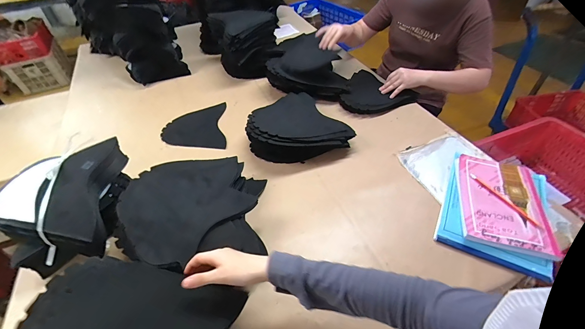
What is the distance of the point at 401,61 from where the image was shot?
1.17 m

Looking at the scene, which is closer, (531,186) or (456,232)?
(456,232)

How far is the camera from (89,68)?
1.22 m

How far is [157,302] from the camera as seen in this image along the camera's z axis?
41.2 centimetres

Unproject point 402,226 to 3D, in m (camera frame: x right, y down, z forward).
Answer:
(0.256, 0.143, 0.640)

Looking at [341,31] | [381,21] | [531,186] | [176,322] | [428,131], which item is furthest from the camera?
[381,21]

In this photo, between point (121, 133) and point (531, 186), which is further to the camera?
point (121, 133)

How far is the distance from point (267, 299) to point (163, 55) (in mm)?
984

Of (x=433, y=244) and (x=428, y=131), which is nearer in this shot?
(x=433, y=244)

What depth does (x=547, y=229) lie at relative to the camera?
582mm

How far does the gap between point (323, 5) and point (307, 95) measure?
140.0 centimetres

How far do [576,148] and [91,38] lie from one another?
1976 millimetres

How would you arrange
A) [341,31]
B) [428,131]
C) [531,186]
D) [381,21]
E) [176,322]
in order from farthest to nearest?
1. [381,21]
2. [341,31]
3. [428,131]
4. [531,186]
5. [176,322]

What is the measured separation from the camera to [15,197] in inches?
21.93

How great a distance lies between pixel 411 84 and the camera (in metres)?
0.96

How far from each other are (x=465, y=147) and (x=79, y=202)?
3.169ft

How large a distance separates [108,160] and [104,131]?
1.105ft

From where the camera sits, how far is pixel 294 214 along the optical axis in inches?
26.41

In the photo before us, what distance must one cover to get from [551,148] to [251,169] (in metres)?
1.04

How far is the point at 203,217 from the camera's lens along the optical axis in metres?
0.54

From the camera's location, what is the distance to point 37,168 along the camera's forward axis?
60.4 centimetres

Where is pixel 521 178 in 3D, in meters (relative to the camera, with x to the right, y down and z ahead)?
(0.561, 0.034, 0.674)

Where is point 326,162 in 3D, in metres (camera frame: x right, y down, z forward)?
(0.099, -0.007, 0.798)
